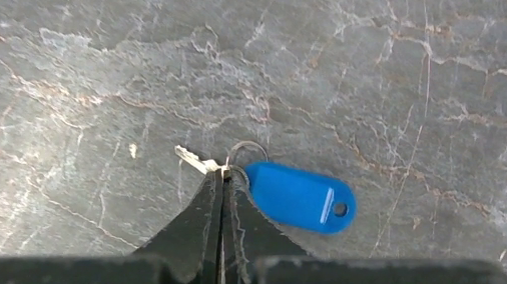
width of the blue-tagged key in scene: 2.1 cm.
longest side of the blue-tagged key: 4.2 cm.
